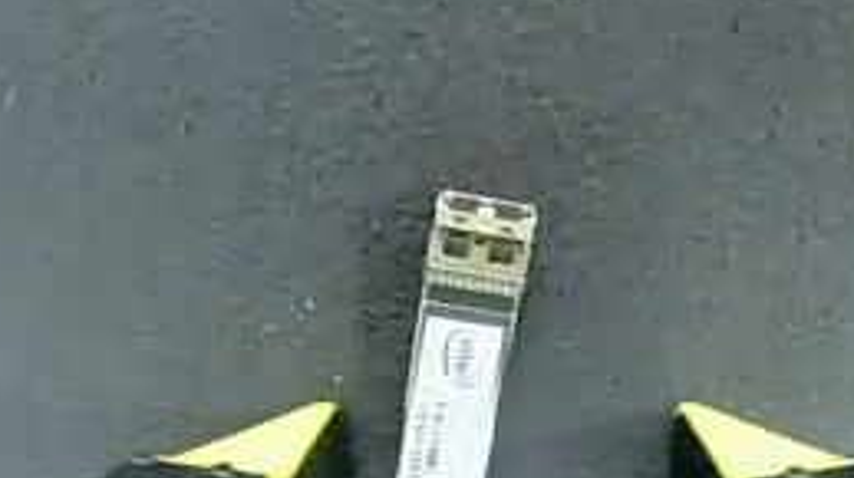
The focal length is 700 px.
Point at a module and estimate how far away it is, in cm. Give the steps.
Position in the image: (463, 407)
Endpoints: (410, 363), (501, 378)
Span in the image = √((501 − 410)² + (378 − 363)²) = 92 px
Real span ≈ 1.3 cm
Distance = focal length × real span / span in the image = 700 × 1.3 / 92 = 9.9 cm
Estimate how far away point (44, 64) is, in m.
0.100
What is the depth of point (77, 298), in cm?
10.0
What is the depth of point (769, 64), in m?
0.105
